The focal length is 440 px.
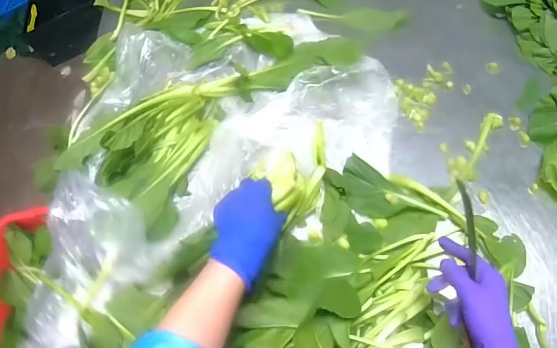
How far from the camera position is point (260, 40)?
2.439 feet

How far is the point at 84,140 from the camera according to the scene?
28.12 inches

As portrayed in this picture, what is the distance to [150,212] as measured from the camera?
2.025 feet

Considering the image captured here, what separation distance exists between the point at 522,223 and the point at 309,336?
0.355 metres

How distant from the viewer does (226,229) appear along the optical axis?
0.467 metres

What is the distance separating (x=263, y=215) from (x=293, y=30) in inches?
15.12

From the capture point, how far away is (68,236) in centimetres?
59.2

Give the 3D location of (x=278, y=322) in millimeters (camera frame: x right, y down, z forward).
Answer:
(2, 174, 493)

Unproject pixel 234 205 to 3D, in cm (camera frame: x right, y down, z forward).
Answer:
(-4.9, 3.6, 49.1)

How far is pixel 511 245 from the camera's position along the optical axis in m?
0.536

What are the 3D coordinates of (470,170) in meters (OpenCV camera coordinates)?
(0.280, -0.020, 0.595)

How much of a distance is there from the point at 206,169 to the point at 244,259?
17.0 centimetres

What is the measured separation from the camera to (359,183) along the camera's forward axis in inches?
23.66

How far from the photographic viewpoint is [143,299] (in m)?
0.562

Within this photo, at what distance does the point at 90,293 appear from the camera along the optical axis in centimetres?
56.8

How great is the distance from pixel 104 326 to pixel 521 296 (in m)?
0.569
